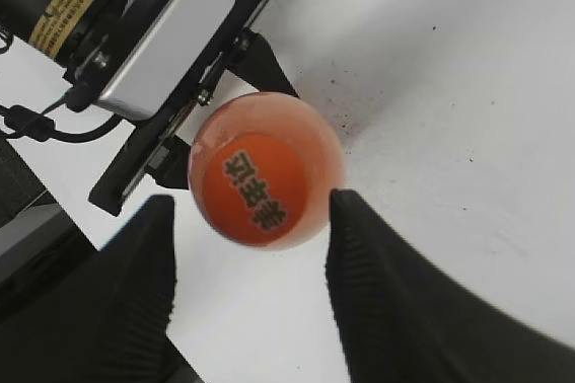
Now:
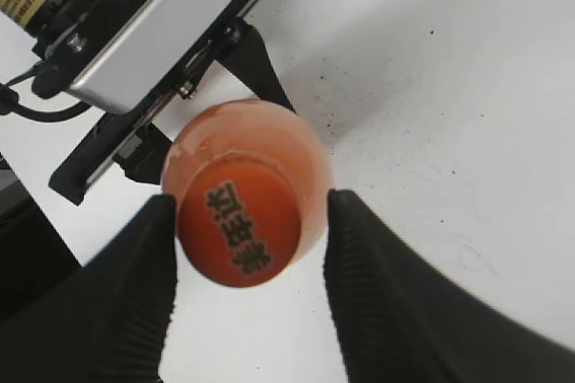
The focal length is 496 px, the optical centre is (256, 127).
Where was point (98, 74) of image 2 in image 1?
[122, 84]
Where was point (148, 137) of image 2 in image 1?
[174, 147]
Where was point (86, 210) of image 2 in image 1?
hidden
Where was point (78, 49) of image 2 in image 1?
[103, 64]
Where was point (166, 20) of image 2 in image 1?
[177, 33]
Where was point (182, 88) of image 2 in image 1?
[199, 96]
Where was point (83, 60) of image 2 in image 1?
[108, 74]
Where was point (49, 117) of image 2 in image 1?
[83, 137]
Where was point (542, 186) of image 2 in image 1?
[560, 166]
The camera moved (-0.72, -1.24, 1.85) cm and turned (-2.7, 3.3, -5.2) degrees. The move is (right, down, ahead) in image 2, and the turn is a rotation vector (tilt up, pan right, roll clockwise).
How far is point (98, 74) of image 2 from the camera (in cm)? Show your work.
In image 1: (122, 84)
Lens distortion: small
Corrected for the turn = (122, 84) rotated by (2.7, -3.3, 5.2) degrees = (96, 46)
Parallax in y = 46 − 74 = -28 px
Pixels from centre = 46 − 127 = -81 px
Depth = (focal length × move down − pixels from centre × move ahead) / parallax = (496 × (-1.24) − (-81) × 1.85) / (-28) = (-615.04 − (-149.85)) / (-28) = -465.19 / (-28) = 16.6 cm
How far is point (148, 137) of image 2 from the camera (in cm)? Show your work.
In image 1: (174, 147)
Lens distortion: small
Corrected for the turn = (174, 147) rotated by (2.7, -3.3, 5.2) degrees = (144, 115)
Parallax in y = 115 − 137 = -22 px
Pixels from centre = 115 − 127 = -12 px
Depth = (focal length × move down − pixels from centre × move ahead) / parallax = (496 × (-1.24) − (-12) × 1.85) / (-22) = (-615.04 − (-22.2)) / (-22) = -592.84 / (-22) = 26.9 cm
